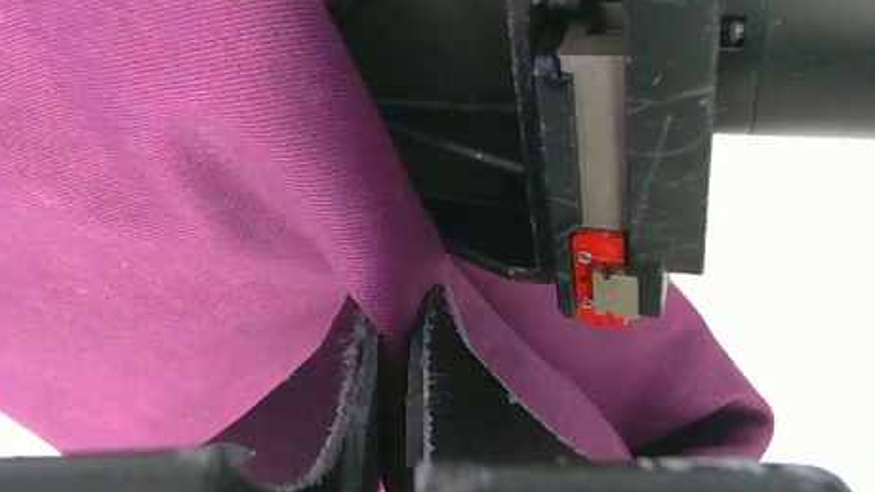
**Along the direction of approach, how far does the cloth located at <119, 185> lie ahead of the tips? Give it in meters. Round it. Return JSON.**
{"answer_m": 0.02}

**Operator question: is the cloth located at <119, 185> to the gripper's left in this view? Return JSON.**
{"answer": true}

